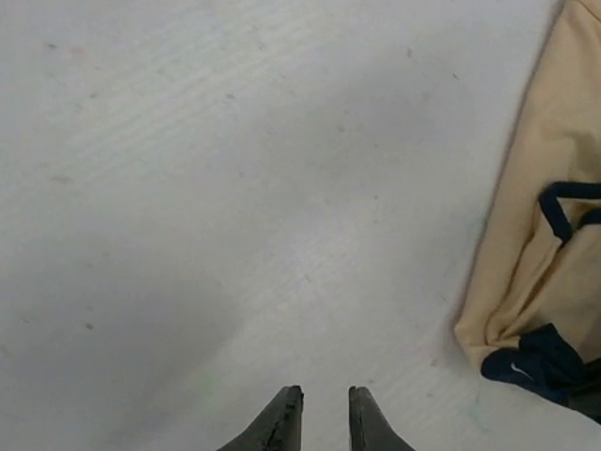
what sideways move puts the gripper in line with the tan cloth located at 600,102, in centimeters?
Right 12.5 cm

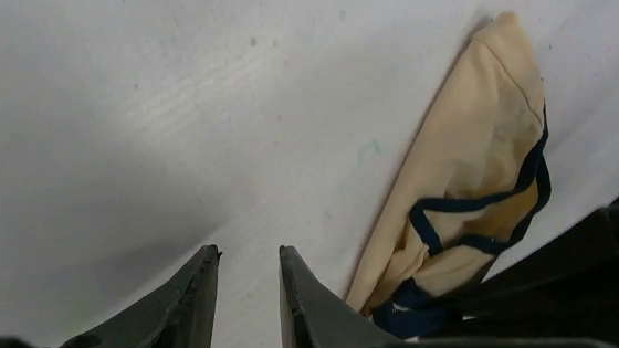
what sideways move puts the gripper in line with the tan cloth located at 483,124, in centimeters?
Right 11.6 cm

